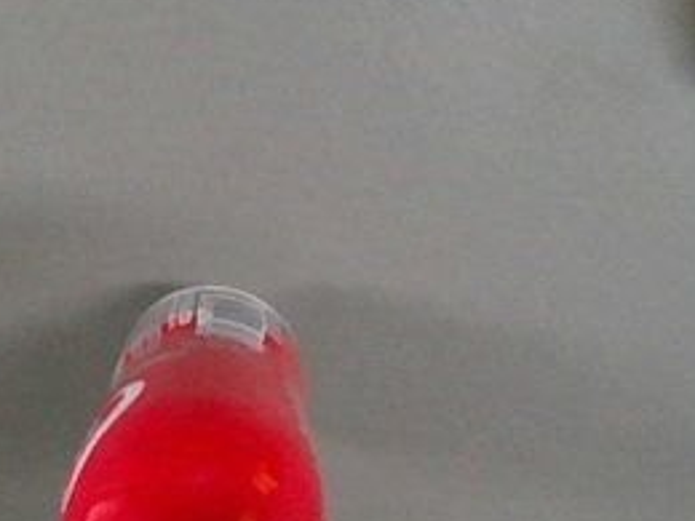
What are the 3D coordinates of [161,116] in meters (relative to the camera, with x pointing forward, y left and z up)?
(0.330, 0.060, 0.046)

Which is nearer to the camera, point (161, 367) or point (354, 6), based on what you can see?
point (161, 367)

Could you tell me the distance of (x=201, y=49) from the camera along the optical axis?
327 mm

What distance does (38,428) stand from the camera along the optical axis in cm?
34.7

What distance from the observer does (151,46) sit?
0.325m

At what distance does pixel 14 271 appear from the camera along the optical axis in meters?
0.335

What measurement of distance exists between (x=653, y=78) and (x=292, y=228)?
12.3 centimetres

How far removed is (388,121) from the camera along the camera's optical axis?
33.9 centimetres

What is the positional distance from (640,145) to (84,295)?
18.7 cm

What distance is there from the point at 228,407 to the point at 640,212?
0.208 meters

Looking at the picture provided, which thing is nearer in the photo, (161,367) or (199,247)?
(161,367)

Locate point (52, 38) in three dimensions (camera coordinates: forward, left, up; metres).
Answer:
(0.321, 0.093, 0.069)

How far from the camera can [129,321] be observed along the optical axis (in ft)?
1.123

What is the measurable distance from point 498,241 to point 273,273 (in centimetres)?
7.5

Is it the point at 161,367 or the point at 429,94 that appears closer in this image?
the point at 161,367

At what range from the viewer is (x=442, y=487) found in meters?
0.368

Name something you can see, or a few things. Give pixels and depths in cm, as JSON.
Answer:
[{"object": "bottle", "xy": [191, 490], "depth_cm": 16.7}]

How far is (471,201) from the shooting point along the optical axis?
34.7 cm
